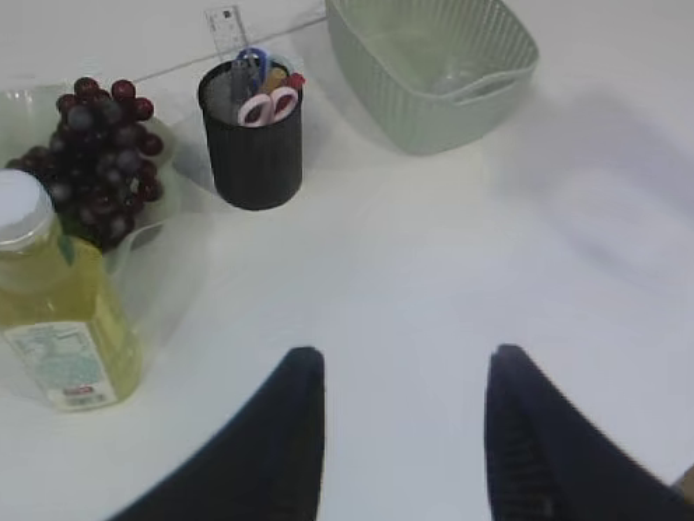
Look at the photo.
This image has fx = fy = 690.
With 28 cm more along my pointing direction, would I still be short of the scissors at (x=273, y=105)? (yes/no)
Yes.

Looking at the image, is the bottle at (x=55, y=308) situated on the gripper's left or right? Tell me briefly.
Left.

Horizontally speaking, is the scissors at (x=273, y=105) right of the tool tip? (yes/no)
No.

Distance the end effector must still advance to come level with the bottle at (x=55, y=308)? Answer in a sentence.
The bottle at (x=55, y=308) is 24.1 cm ahead.

